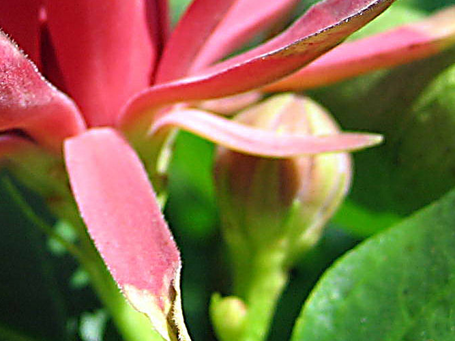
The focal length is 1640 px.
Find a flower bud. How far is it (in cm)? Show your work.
Pixel: (280, 183)
Opposite edges: (254, 256), (308, 98)
Size in the image = √((308 - 254)² + (256 - 98)²) = 167 px
True size ≈ 1.1 cm
Depth = focal length × true size / size in the image = 1640 × 1.1 / 167 = 10.8 cm
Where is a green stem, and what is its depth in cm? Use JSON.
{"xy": [247, 331], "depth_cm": 11.2}
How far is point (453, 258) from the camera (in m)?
0.10
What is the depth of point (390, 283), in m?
0.11
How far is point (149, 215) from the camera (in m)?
0.10
